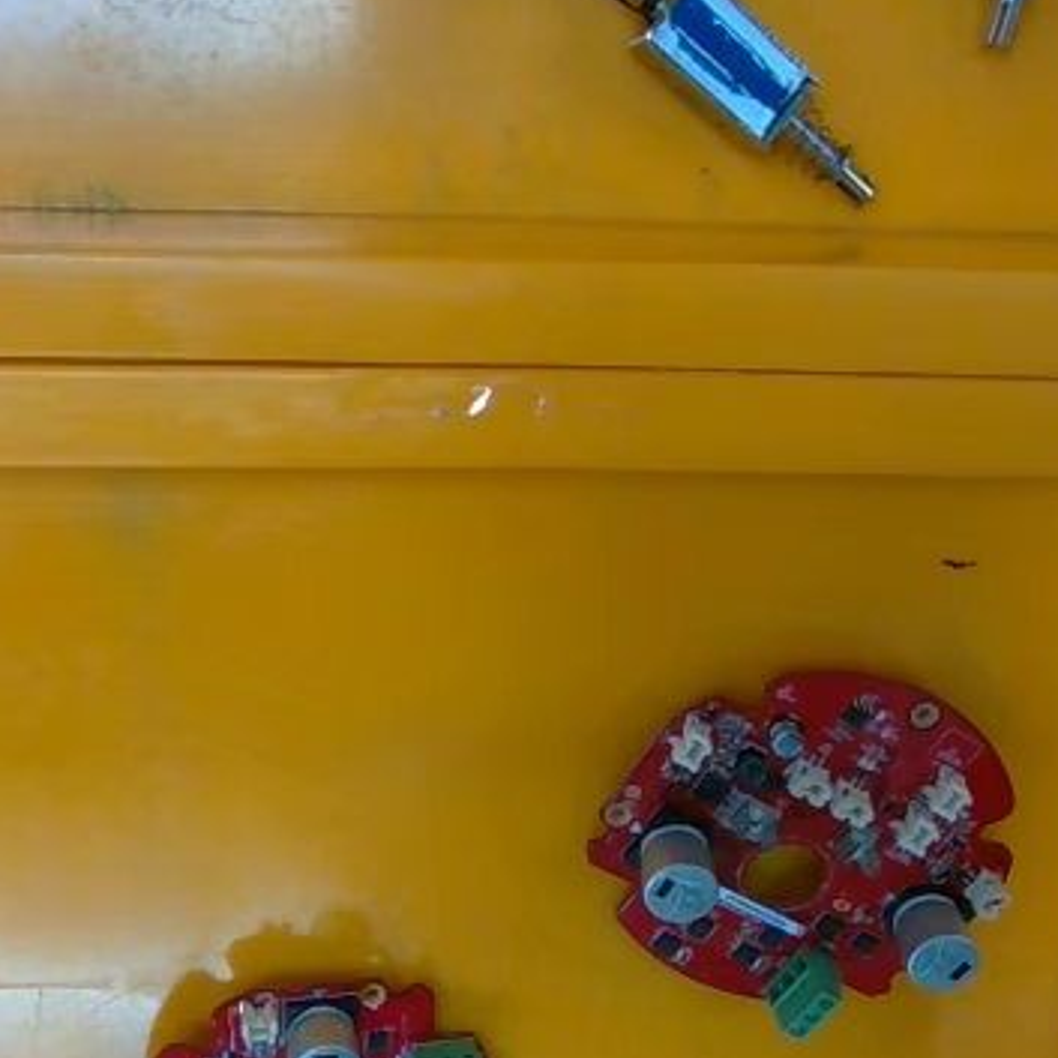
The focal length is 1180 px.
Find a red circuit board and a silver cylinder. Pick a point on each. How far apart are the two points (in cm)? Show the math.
Red circuit board: pixel (744, 798), depth ≈ 25.9 cm
Silver cylinder: pixel (325, 1056), depth ≈ 26.1 cm
Gap across the image ≈ 10.9 cm
Depth gap = 26.1 - 25.9 = 0.2 cm
Total distance = sqrt(gap across the image^2 + depth gap^2) = sqrt(10.9^2 + 0.2^2) = 10.9 cm
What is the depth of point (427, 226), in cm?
22.4
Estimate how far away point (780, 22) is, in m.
0.218
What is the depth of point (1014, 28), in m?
0.215
